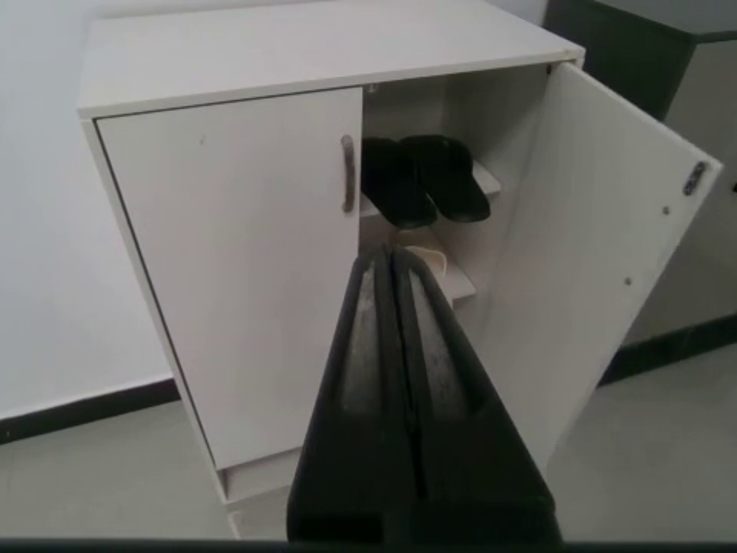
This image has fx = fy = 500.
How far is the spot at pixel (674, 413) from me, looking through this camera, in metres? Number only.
1.079
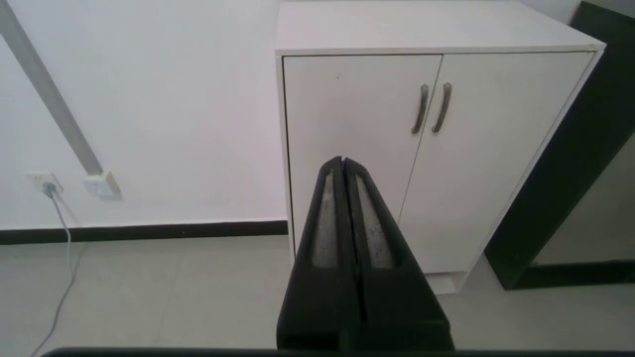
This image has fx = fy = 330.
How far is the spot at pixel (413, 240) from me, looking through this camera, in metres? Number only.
0.768
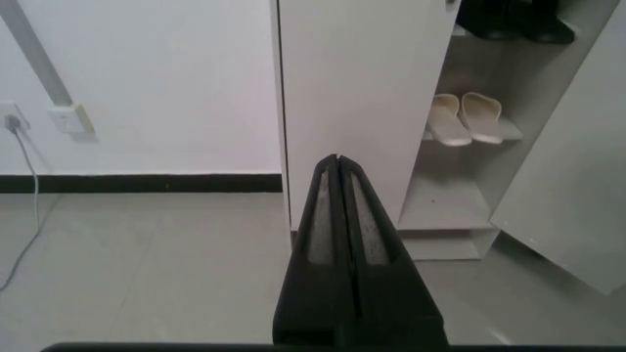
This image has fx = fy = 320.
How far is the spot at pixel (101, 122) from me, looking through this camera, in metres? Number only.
0.806
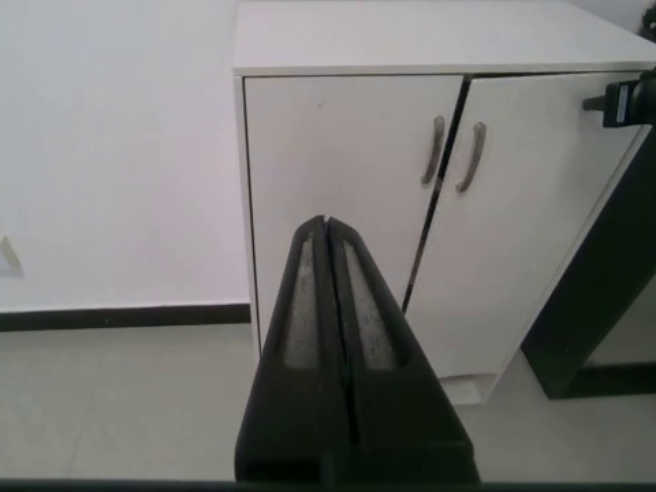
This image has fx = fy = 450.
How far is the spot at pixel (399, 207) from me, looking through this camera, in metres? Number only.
0.587
